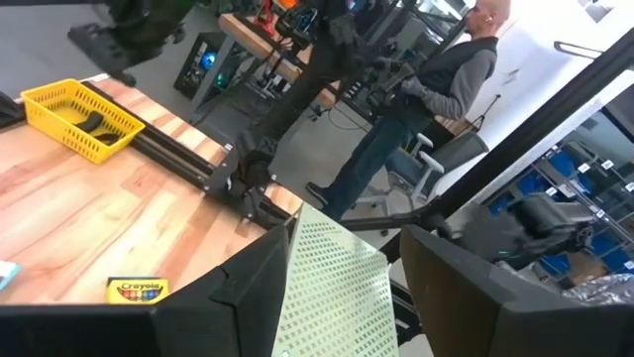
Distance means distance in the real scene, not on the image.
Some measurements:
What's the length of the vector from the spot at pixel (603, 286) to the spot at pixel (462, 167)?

approx 1625 mm

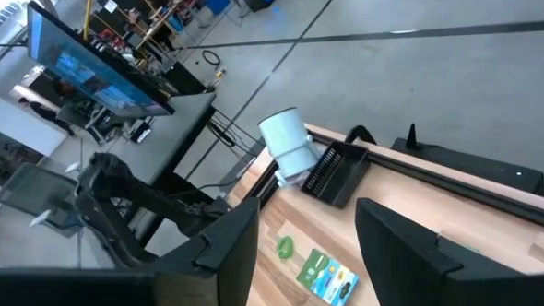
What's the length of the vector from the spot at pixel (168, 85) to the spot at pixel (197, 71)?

approx 1095 mm

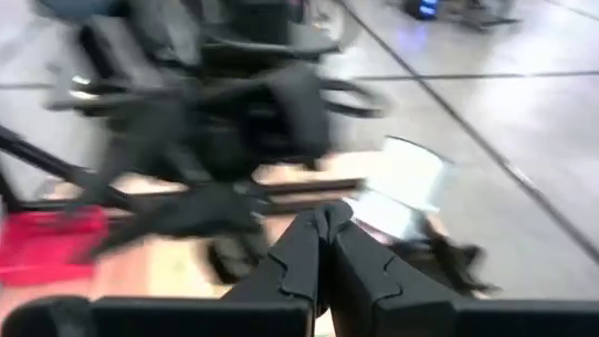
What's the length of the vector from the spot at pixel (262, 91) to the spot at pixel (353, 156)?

approx 674 mm

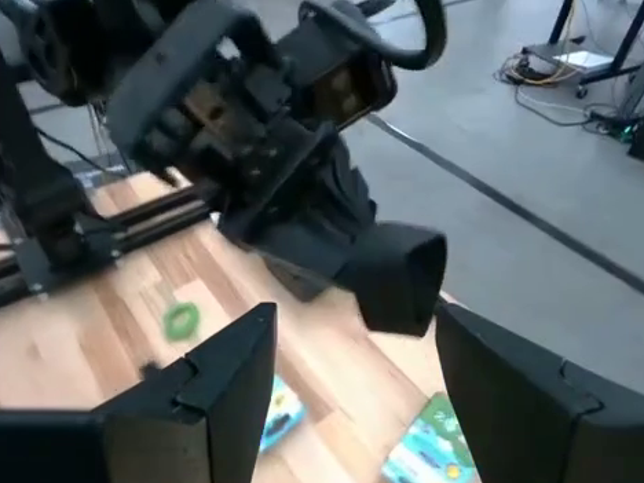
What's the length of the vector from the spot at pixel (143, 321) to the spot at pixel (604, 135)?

approx 2891 mm

